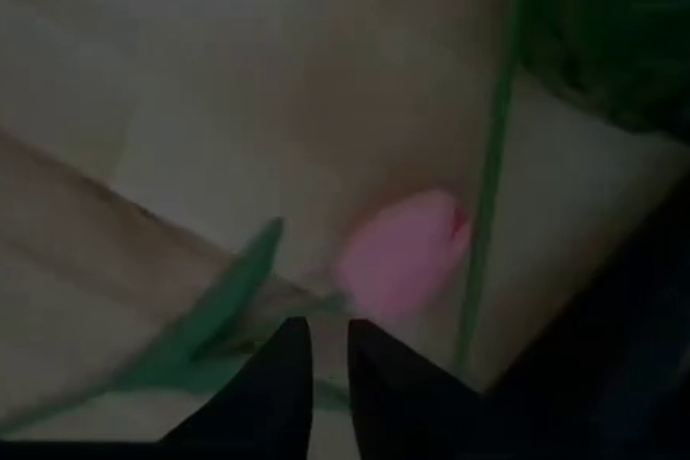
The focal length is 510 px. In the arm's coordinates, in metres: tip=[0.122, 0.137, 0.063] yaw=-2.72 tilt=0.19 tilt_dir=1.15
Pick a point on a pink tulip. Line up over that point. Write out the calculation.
Pink tulip: at (406, 259)
Where the gripper would land: (345, 205)
Error right in the picture: about 0.021 m
Error up in the picture: about -0.014 m
Picture right, in the arm's axes = (cos(yaw), sin(yaw)) = (cos(-2.72), sin(-2.72)) = (-0.912, -0.409)
Picture up, in the arm's axes = (-sin(yaw), cos(yaw)) = (0.409, -0.912)
Move = error right * picture right + error up * picture up = 0.021 * (-0.912, -0.409) + (-0.014) * (0.409, -0.912) = (-0.025, 0.004) m
Goal = tip + move = (0.122, 0.137) + (-0.025, 0.004) = (0.097, 0.141) m
Length of the move = sqrt((-0.025)^2 + 0.004^2) = 0.025 m
Lined up before the move (within 0.02 m)? 0.025 >= 0.02, so no
